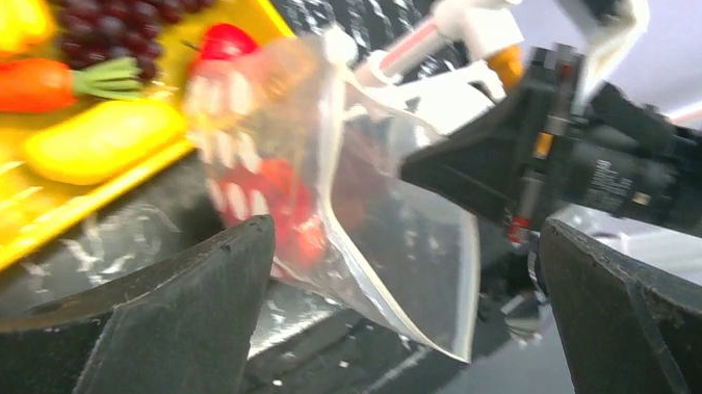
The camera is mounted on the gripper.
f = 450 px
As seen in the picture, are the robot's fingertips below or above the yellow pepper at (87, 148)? Below.
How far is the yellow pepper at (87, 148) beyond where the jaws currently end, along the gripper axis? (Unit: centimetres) 16.6 cm.
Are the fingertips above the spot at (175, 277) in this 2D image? Yes.
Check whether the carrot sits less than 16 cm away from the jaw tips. No.
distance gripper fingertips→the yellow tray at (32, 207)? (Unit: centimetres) 38.3 cm.
